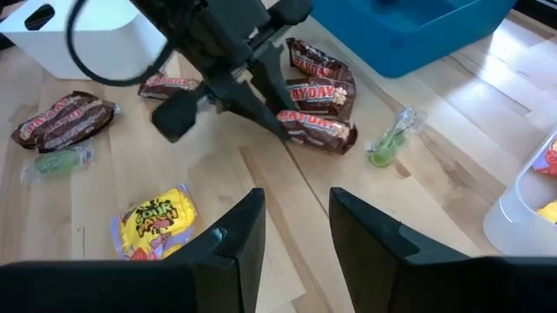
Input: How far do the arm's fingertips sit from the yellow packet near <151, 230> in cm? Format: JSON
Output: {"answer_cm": 17.7}
